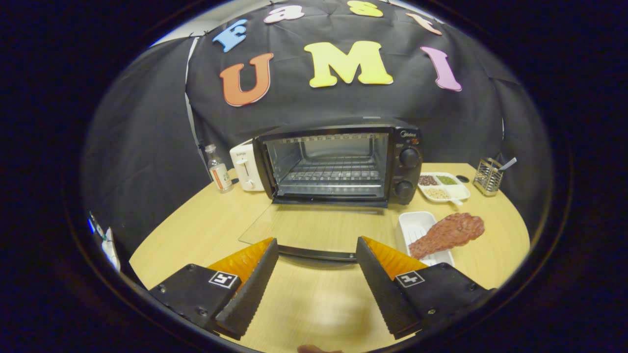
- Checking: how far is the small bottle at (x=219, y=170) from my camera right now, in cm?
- 46.6cm
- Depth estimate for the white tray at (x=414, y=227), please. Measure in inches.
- 9.6in
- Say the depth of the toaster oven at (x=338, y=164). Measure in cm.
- 47.2cm
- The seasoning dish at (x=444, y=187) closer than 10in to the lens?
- nope
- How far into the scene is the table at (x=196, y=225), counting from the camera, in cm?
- 32.4cm
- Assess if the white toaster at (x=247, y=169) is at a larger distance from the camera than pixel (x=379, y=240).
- yep
